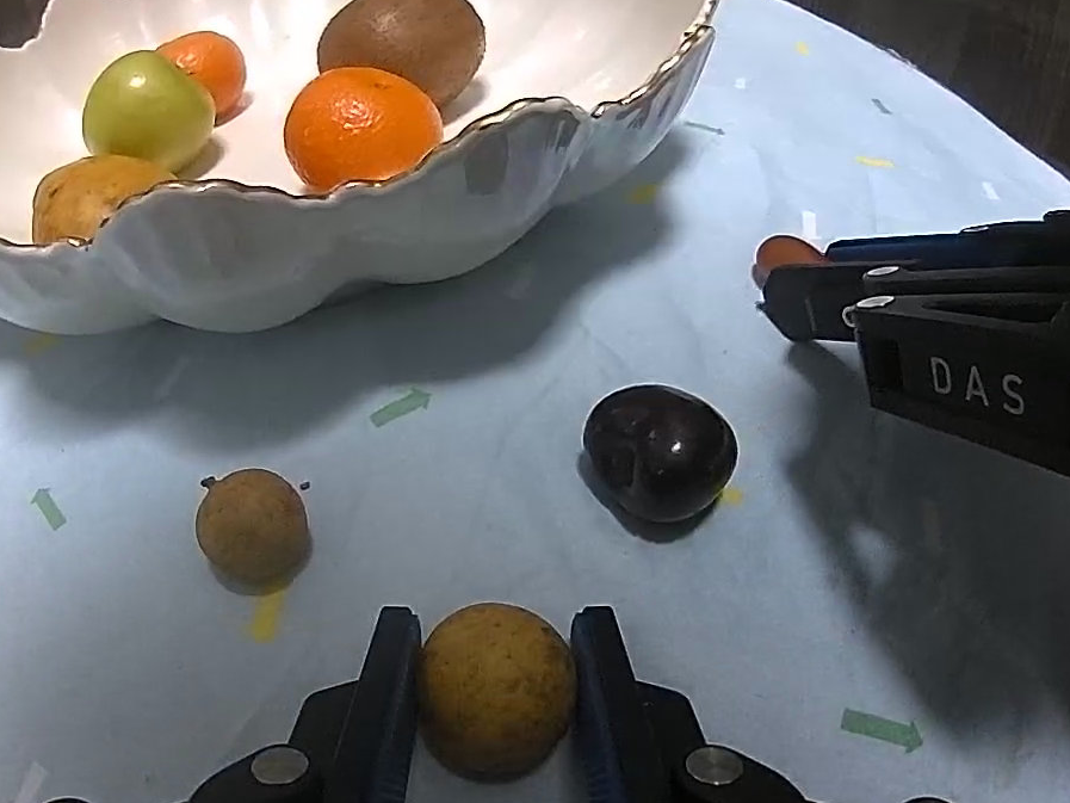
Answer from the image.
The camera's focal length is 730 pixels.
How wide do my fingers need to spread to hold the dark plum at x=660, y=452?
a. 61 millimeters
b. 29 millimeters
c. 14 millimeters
b
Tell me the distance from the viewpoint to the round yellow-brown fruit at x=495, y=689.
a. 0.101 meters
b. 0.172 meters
a
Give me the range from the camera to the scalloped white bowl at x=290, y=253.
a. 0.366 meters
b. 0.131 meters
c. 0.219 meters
b
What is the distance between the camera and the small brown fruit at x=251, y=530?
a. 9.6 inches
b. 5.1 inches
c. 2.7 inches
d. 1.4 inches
b
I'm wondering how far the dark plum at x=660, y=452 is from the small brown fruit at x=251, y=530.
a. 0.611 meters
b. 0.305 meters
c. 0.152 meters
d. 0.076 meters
d
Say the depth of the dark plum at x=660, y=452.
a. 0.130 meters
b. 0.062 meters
a
